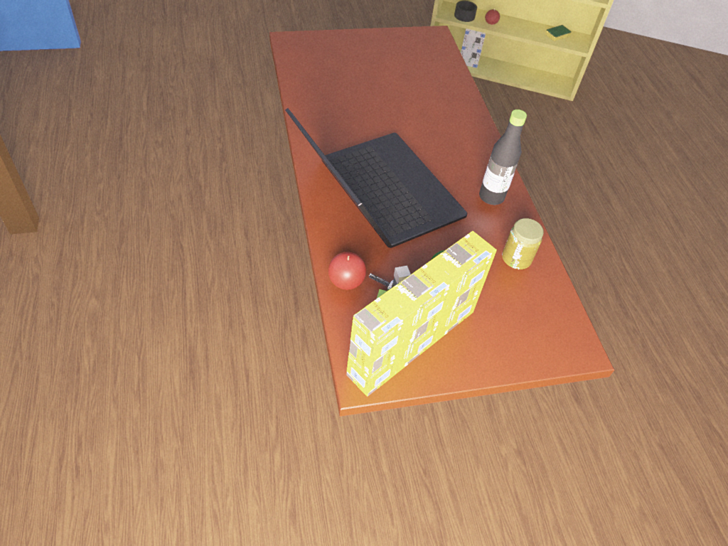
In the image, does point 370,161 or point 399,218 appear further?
point 370,161

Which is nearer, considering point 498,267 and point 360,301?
point 360,301

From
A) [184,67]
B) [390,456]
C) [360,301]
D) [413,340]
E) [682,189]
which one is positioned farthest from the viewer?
[184,67]

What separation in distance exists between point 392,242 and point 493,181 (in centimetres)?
26.9

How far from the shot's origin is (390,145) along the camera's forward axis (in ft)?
5.043

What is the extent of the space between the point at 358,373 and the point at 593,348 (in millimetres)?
469

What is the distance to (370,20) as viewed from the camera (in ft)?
10.638

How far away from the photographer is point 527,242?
127.7 centimetres

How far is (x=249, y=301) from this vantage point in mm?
2135

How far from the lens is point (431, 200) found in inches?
56.44

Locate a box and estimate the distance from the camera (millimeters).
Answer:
[417,312], 1037 millimeters

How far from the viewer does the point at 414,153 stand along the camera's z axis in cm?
152.5

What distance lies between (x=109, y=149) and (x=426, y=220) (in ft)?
5.392

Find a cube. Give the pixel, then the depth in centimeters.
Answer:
(401, 274), 117.4 centimeters

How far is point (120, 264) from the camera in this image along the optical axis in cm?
218.8

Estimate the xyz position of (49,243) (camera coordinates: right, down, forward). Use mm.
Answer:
(-1086, -102, 2217)

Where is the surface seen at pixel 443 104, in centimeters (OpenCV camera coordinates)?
(20.6, -43.9, 167.1)

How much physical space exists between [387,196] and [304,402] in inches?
30.81

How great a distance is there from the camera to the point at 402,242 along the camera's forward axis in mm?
1358
